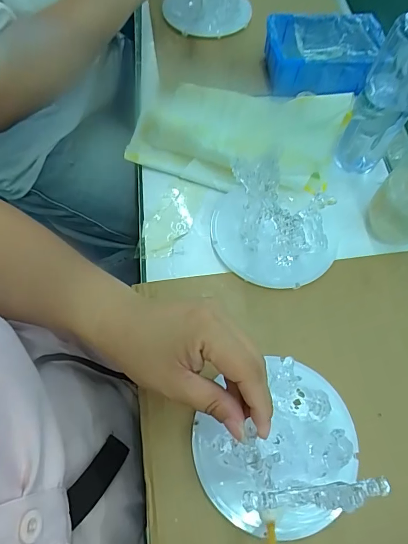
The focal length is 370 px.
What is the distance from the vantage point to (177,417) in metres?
0.305

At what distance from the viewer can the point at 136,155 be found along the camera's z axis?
423mm

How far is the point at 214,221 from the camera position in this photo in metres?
0.398

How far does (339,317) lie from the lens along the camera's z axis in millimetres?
351

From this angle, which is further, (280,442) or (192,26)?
(192,26)

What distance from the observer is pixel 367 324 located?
0.349m

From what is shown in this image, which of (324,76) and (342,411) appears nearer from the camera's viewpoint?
(342,411)

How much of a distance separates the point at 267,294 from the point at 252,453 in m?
0.141

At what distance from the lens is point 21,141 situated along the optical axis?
58.4cm

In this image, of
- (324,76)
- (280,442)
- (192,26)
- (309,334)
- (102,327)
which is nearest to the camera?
(102,327)

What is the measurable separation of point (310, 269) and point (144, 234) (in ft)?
0.568

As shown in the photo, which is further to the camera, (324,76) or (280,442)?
(324,76)

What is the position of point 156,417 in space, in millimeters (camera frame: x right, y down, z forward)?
(-39, 119, 304)

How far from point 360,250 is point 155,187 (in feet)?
0.763

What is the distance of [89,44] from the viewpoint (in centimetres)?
50.1

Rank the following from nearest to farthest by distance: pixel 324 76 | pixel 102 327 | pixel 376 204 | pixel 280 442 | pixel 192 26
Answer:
pixel 102 327
pixel 280 442
pixel 376 204
pixel 324 76
pixel 192 26

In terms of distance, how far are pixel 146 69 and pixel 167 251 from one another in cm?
32.8

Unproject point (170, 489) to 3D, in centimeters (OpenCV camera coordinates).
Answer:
(-2.6, 16.8, 28.7)

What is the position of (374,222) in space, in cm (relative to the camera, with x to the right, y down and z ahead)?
(18.3, -5.3, 39.9)

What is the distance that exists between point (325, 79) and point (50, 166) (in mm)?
407

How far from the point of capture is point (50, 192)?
0.594m

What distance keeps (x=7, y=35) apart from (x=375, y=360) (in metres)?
0.619

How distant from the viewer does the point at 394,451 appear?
307 mm
